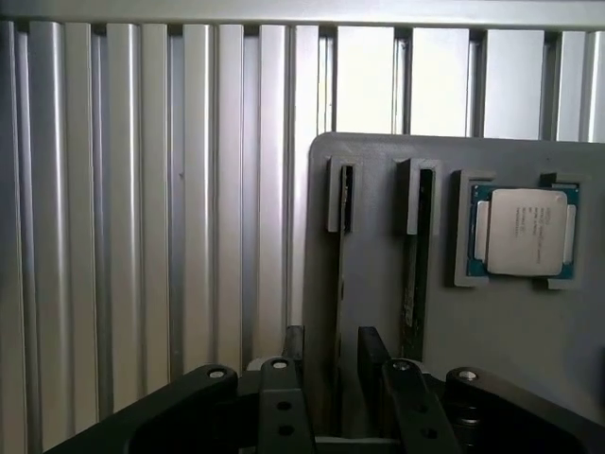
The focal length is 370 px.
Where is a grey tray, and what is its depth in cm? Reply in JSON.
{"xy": [528, 330], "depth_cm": 19.7}
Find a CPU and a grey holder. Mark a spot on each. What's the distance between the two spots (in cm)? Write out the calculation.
CPU: at (525, 232), depth ≈ 18.0 cm
Grey holder: at (492, 330), depth ≈ 19.7 cm
Offset in the image plane ≈ 5.3 cm
Depth offset = 19.7 - 18.0 = 1.7 cm
Total distance = sqrt(offset in the image plane^2 + depth offset^2) = sqrt(5.3^2 + 1.7^2) = 5.6 cm
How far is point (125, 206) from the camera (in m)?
0.203
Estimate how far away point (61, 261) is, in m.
0.204
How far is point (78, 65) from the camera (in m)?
0.199
